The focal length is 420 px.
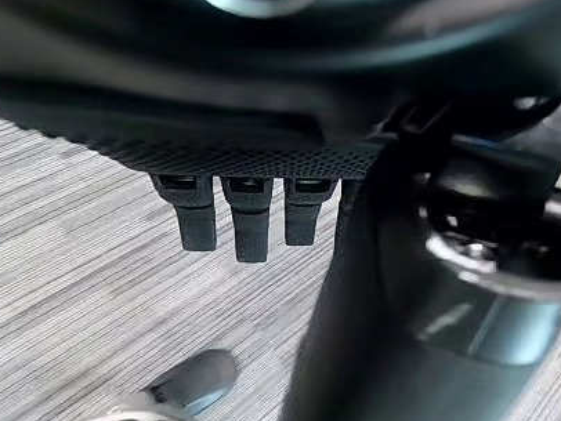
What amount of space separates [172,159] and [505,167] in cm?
5.8

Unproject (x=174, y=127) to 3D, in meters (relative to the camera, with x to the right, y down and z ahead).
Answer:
(-0.016, -0.012, 0.067)

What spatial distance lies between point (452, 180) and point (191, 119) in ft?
0.129

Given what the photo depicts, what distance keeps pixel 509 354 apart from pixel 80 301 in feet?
1.940

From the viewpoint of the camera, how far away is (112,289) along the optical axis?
0.570 meters

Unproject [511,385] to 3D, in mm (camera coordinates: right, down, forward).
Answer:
(34, 25, 57)

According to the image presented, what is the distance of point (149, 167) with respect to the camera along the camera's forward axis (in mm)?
88

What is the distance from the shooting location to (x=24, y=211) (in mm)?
574

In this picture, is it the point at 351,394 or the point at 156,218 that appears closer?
the point at 351,394

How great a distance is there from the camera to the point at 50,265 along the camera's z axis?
0.561 metres

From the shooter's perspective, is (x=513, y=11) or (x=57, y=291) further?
(x=57, y=291)

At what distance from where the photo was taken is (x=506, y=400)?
0.194 feet

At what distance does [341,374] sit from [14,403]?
0.582m

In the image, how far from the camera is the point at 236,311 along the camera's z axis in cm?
60.9

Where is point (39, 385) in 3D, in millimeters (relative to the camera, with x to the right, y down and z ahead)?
(-298, 218, 509)

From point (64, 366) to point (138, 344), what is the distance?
0.091 metres

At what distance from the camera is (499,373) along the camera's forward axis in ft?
0.180

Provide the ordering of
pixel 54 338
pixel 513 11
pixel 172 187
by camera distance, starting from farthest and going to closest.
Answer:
pixel 54 338 → pixel 172 187 → pixel 513 11

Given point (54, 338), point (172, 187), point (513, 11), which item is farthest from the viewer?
point (54, 338)

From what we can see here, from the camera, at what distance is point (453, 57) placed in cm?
5.1

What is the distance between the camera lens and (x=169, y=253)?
60.7 centimetres

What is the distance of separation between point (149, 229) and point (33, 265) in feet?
0.497

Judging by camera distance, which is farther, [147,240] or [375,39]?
[147,240]
